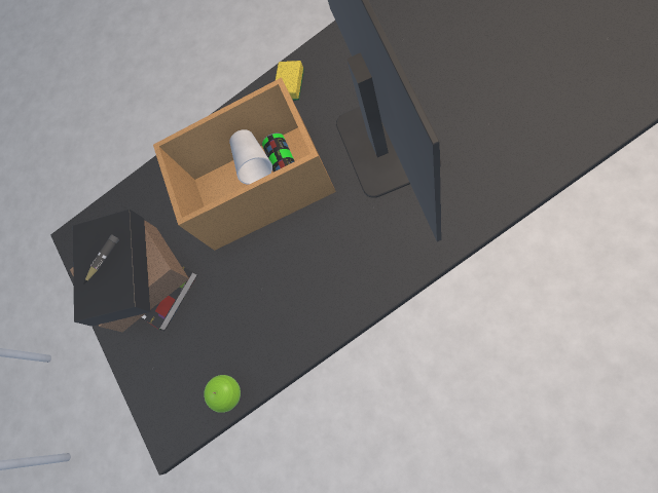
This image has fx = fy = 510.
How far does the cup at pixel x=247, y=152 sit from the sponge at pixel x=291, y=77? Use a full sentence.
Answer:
The distance separating the sponge at pixel x=291, y=77 and the cup at pixel x=247, y=152 is roughly 10.2 inches.
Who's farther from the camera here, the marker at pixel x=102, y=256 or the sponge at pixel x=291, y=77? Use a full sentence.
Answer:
Of the pair the marker at pixel x=102, y=256 and the sponge at pixel x=291, y=77, the one farther out is the sponge.
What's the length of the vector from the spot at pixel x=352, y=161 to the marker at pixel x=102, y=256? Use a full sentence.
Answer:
A string stretched from the spot at pixel x=352, y=161 to the marker at pixel x=102, y=256 would measure 21.7 inches.
